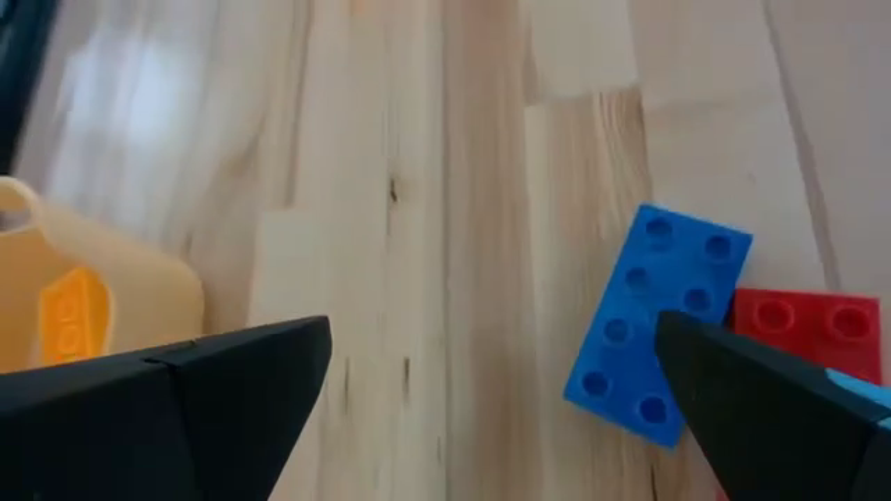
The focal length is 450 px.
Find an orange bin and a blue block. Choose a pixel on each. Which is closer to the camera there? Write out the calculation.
Orange bin: pixel (119, 279), depth ≈ 16.4 cm
Blue block: pixel (678, 265), depth ≈ 12.8 cm
Comparison: 12.8 < 16.4
Closer to the camera: blue block
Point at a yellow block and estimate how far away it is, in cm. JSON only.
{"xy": [75, 294], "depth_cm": 21.0}
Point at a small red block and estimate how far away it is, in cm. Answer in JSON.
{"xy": [822, 326], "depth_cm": 11.8}
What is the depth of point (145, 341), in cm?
16.9
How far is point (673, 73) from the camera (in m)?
0.162
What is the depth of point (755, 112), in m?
0.148
